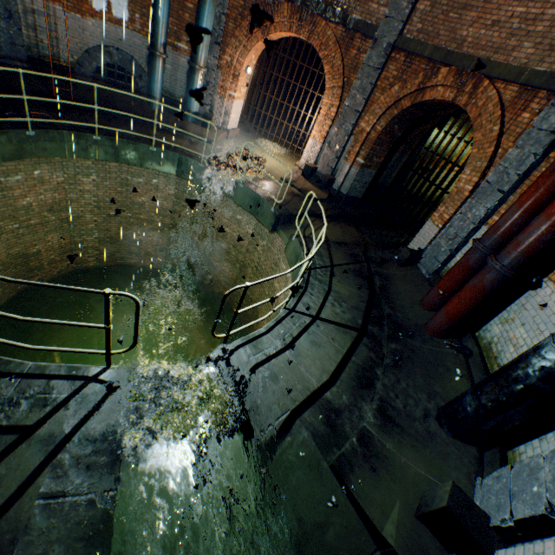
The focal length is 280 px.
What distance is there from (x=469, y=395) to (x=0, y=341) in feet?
18.1

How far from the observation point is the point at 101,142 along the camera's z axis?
7.77 m

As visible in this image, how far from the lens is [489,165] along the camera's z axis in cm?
630

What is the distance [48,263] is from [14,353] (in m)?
3.50

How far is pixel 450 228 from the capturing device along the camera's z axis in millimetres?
6773

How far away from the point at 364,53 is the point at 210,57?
5214 millimetres

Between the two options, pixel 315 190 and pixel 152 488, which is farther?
pixel 315 190

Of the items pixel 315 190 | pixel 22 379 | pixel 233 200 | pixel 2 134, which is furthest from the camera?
pixel 315 190

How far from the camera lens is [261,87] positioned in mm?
13906

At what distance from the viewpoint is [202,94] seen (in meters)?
0.50

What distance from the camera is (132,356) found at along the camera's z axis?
14367 mm

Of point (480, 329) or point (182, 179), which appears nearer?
point (480, 329)

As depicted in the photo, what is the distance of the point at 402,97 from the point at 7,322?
14.0 m

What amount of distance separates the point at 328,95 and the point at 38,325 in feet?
43.7

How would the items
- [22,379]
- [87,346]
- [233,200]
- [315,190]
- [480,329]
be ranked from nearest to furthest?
[22,379], [480,329], [233,200], [315,190], [87,346]

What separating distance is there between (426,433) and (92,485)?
401cm

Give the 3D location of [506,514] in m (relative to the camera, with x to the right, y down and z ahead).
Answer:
(2.17, 2.25, 2.63)

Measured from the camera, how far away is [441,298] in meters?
6.02

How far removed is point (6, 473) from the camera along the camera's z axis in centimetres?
232

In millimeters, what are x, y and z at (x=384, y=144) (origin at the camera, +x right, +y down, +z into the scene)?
(3636, -4520, 9422)

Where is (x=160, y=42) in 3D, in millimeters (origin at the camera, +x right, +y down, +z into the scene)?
(-3770, -7609, 8969)

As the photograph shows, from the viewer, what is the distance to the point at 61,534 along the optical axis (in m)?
2.21

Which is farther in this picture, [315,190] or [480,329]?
[315,190]
